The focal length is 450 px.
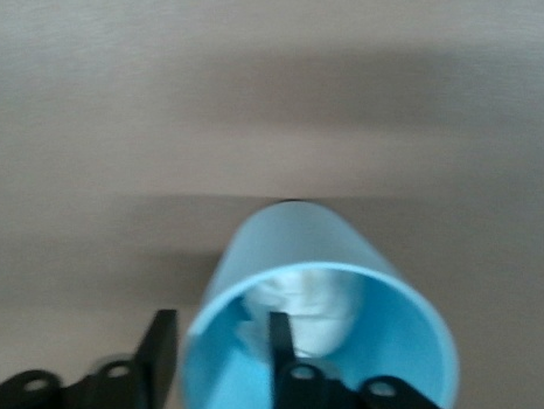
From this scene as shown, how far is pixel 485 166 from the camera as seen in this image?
19.8 cm

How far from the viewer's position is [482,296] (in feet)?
0.719

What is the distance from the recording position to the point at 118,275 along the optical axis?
8.20 inches

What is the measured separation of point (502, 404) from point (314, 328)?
0.132m

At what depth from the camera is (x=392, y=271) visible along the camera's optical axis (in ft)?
0.444

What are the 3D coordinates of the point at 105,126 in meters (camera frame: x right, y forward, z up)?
(-0.070, 0.186, 0.033)

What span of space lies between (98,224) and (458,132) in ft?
0.529

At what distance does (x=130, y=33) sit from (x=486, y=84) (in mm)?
146

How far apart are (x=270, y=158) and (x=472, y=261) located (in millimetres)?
105

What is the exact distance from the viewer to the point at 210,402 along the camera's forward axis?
14.6cm

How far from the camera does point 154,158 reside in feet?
0.627

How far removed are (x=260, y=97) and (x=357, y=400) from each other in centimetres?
11.8

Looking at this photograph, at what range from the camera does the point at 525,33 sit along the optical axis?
0.181m

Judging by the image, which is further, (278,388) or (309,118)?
(309,118)

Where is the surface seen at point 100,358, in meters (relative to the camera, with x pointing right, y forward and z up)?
(-0.085, 0.222, -0.076)

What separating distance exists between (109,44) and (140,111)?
0.095 ft

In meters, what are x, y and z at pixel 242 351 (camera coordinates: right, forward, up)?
(-0.012, 0.175, -0.056)

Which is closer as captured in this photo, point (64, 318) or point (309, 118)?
point (309, 118)

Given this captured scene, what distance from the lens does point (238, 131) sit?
18.9 centimetres

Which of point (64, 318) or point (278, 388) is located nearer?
point (278, 388)

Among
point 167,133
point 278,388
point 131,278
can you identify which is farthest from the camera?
point 131,278

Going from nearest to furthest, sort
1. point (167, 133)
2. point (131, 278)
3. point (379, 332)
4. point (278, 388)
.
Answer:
point (278, 388), point (379, 332), point (167, 133), point (131, 278)

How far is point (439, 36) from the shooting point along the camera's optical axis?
180mm
